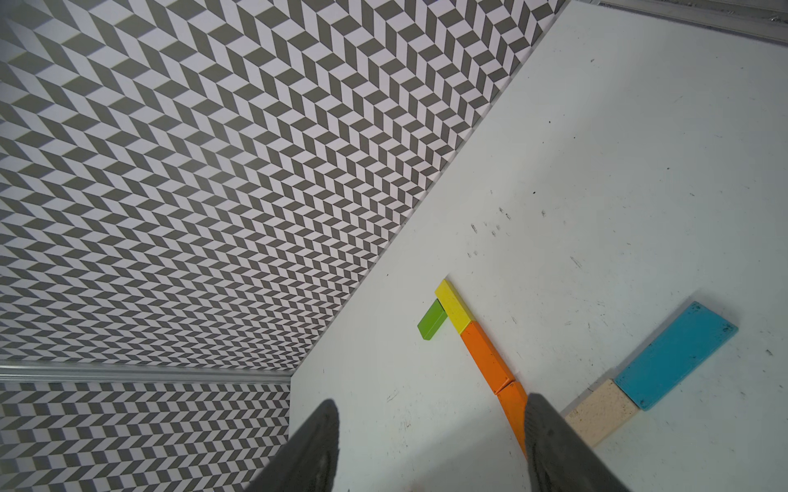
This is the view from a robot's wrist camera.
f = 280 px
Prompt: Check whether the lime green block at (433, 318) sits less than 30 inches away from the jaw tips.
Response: yes

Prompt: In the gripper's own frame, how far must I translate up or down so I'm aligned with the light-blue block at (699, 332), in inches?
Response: down 2.2 inches

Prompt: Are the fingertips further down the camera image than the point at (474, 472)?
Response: no

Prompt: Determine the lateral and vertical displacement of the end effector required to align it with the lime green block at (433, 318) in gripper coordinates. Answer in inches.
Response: right 1.3 inches; down 7.0 inches

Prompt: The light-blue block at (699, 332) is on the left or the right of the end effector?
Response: right

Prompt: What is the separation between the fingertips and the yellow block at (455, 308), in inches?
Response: 11.9 inches

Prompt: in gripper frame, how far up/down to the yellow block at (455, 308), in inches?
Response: down 6.0 inches

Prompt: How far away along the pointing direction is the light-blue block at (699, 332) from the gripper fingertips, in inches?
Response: 4.1 inches

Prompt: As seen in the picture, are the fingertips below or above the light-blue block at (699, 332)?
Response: below

